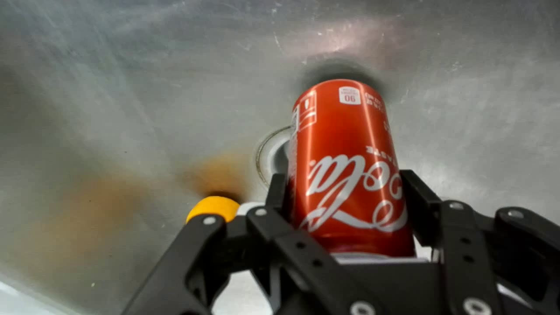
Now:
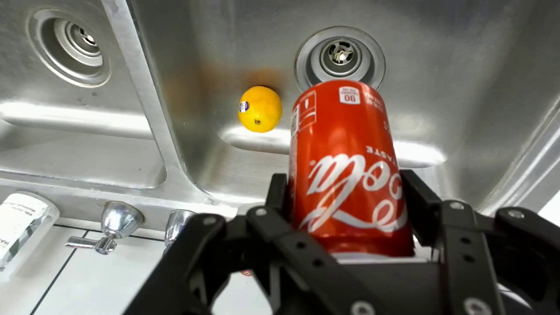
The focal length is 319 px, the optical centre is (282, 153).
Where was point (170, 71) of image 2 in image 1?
[35, 240]
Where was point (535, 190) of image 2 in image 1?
out of view
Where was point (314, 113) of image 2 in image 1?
moved
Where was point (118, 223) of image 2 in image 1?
out of view
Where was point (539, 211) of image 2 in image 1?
out of view
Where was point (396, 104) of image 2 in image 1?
hidden
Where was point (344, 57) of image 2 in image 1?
hidden
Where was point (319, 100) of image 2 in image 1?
moved
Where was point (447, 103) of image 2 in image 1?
hidden
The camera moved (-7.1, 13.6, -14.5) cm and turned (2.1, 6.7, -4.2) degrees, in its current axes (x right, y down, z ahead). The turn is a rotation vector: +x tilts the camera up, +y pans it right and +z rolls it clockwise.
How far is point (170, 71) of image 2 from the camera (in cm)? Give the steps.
Match in image 1: (35, 240)
Lens distortion: small
With the camera's turn undone = (35, 240) rotated by (-2.1, -6.7, 4.2) degrees = (-41, 241)
Disparity in x = -41 - 170 = -211 px
Pixels from centre = -41 - 282 = -323 px
Depth = (focal length × move right - pixels from centre × move ahead) / disparity = (319 × (-7.1) - (-323) × (-14.5)) / (-211) = (-2264.9 - 4683.5) / (-211) = -6948.4 / (-211) = 32.9 cm
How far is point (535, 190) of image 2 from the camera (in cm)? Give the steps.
Match in image 1: out of view, so can't triangulate
Estimated depth ≈ 32.2 cm
